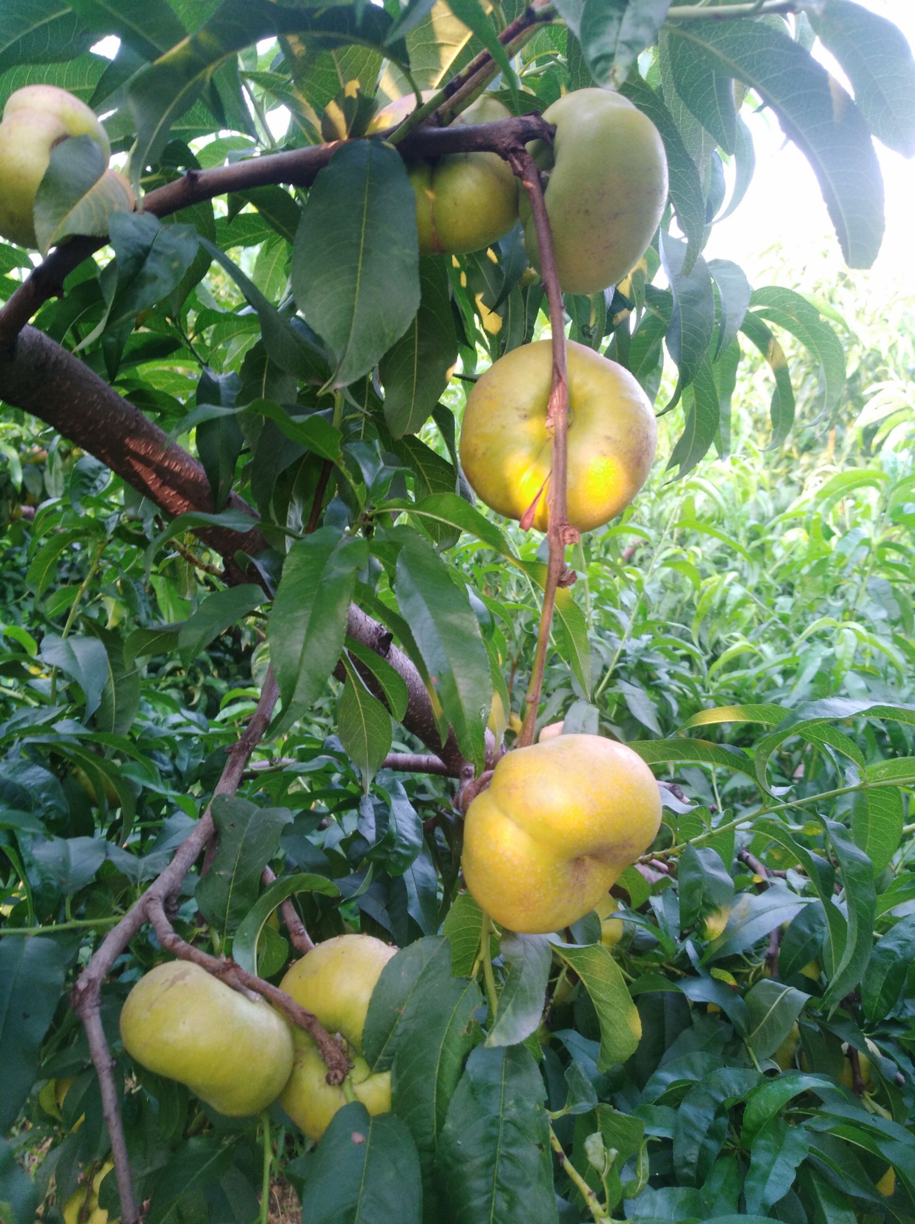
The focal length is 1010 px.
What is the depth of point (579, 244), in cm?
34.7
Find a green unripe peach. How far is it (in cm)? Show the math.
Location: (339, 1013)
Endpoints: (317, 1138), (347, 935)
Apparent span = √((347 - 317)² + (1138 - 935)²) = 205 px
Real span ≈ 7.6 cm
Distance = focal length × real span / apparent span = 1010 × 7.6 / 205 = 37.4 cm
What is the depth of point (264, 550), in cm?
45.4
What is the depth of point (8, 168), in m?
0.33
